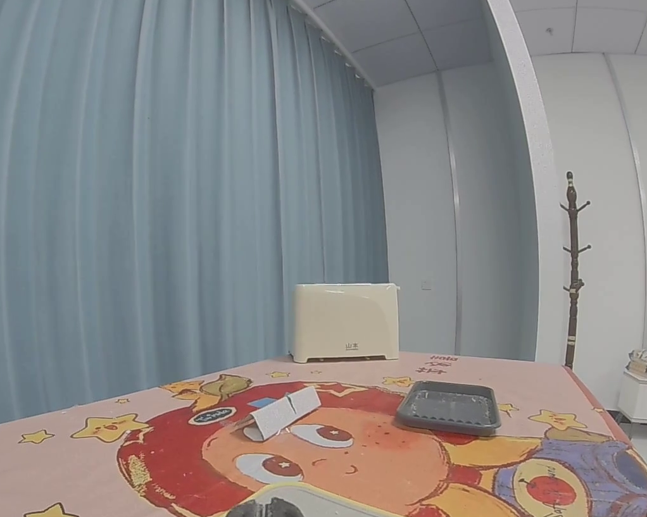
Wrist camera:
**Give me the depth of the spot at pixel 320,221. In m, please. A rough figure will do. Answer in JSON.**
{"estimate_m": 2.0}

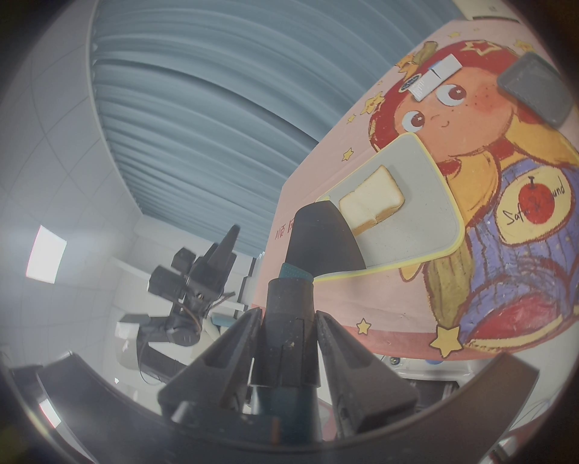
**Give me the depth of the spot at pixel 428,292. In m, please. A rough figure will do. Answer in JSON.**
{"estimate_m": 0.1}

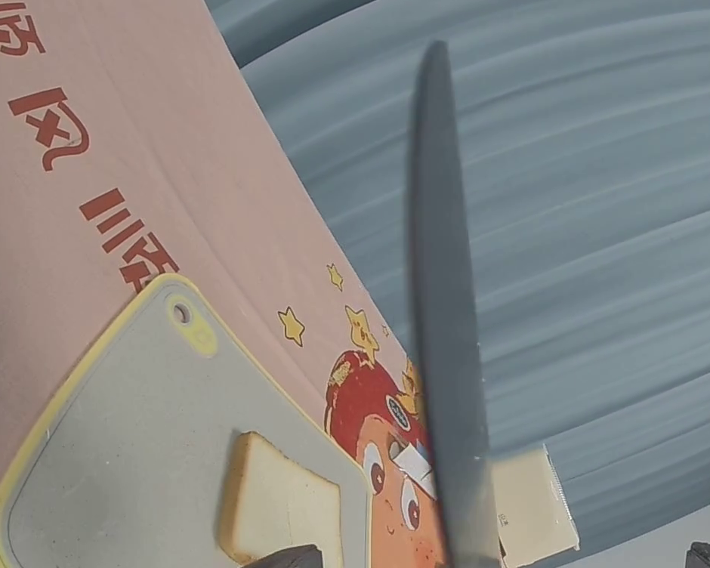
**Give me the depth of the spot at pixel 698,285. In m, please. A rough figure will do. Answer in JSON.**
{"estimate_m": 1.0}

